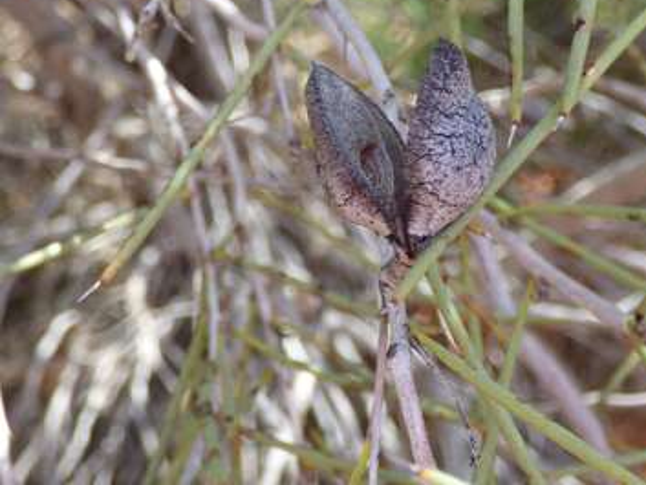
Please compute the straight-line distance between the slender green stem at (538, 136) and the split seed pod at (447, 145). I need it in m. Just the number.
0.018
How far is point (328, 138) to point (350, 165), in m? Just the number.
0.005
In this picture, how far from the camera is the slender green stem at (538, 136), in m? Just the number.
0.226
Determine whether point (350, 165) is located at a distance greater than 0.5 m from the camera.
No
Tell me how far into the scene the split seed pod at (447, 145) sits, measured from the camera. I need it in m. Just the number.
0.213
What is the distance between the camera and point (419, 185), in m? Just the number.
0.214
